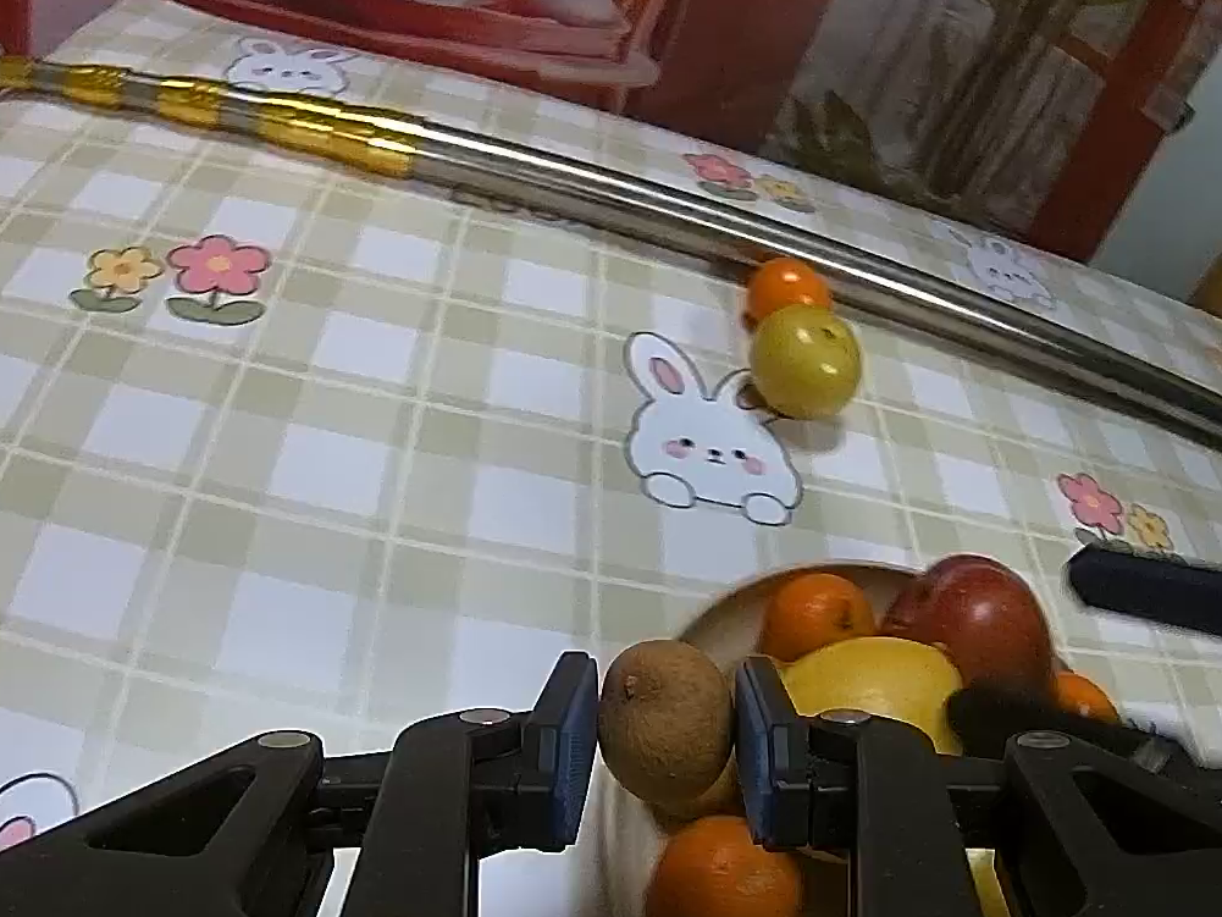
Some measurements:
A person stands across from the camera looking straight at it. To that person, is the red apple on the right or left side of the brown kiwi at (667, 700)?
Left.
Would the orange at (809, 612) lead if the orange at (809, 612) and the brown kiwi got reeled in toward the camera together?
No.
Is the brown kiwi's center x pixel coordinate greater than the red apple's?
No.
Suppose a leash fixed at the camera lets a toy go as far as the orange at (809, 612) at most. Could the toy get to the brown kiwi?
Yes.
